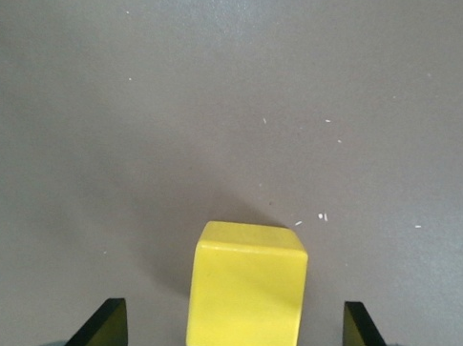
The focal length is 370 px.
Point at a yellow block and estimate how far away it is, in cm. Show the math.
Position in the image: (251, 267)
Opposite edges: (192, 284), (302, 295)
Size in pixels = √((302 − 192)² + (295 − 284)²) = 111 px
Real size ≈ 4.8 cm
Depth = focal length × real size ÷ size in pixels = 370 × 4.8 ÷ 111 = 16.0 cm
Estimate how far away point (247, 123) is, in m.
0.206
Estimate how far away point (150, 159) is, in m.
0.204
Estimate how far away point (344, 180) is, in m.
0.211
